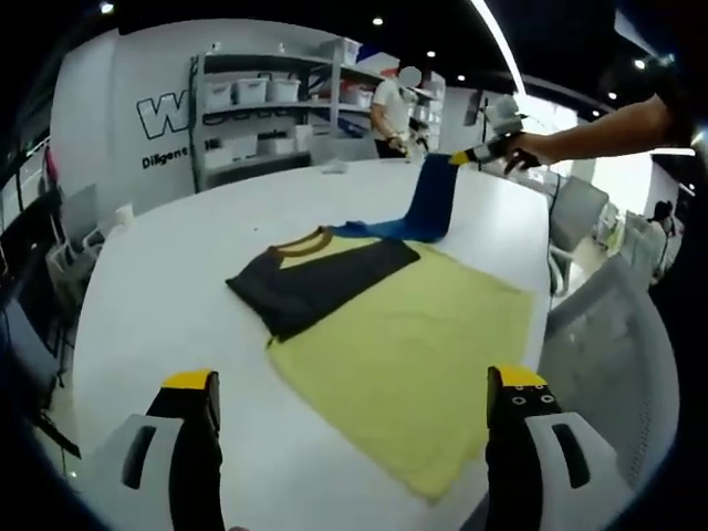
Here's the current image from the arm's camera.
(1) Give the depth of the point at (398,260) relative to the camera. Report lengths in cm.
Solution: About 41.4 cm
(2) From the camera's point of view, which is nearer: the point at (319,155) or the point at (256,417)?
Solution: The point at (256,417)
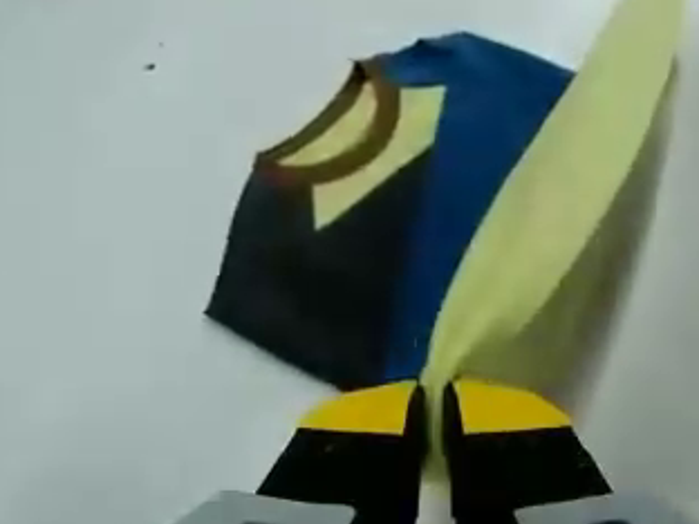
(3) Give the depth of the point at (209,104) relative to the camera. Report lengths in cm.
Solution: About 38.7 cm
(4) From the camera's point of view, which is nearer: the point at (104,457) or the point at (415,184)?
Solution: The point at (104,457)
